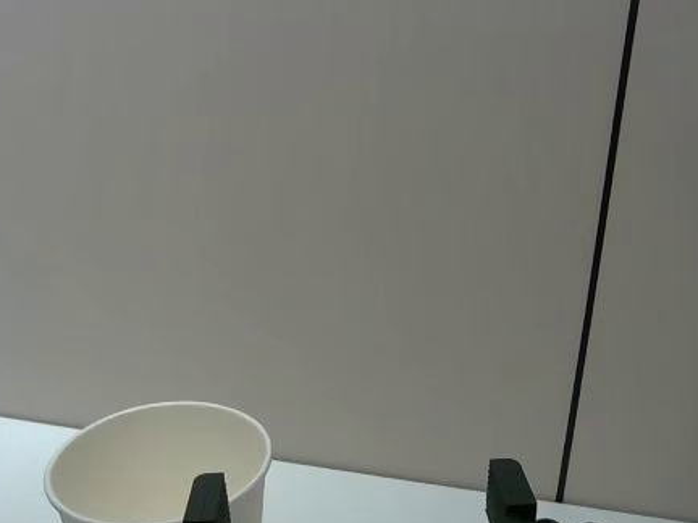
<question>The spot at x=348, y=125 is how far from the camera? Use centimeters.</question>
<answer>Roughly 35.7 cm.</answer>
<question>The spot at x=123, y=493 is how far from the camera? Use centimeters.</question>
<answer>Roughly 27.9 cm.</answer>
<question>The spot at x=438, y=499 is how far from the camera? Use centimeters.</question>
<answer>Roughly 39.2 cm.</answer>
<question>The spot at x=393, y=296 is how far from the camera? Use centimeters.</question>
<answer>Roughly 38.2 cm.</answer>
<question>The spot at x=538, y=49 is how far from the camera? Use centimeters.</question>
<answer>Roughly 32.1 cm.</answer>
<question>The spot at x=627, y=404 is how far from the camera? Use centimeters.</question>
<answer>Roughly 36.4 cm.</answer>
